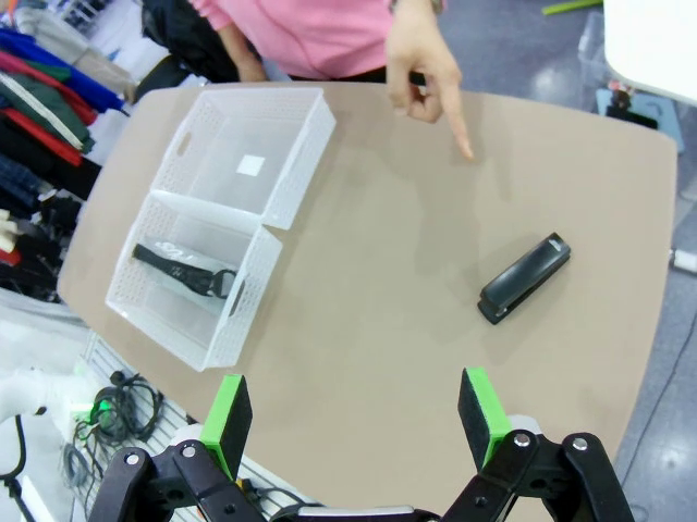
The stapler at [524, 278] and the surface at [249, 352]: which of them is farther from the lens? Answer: the surface at [249, 352]
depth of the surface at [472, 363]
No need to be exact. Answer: approx. 420 millimeters
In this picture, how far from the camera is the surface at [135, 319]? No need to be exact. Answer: approx. 576 millimeters
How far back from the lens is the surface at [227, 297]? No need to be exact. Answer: approx. 511 millimeters
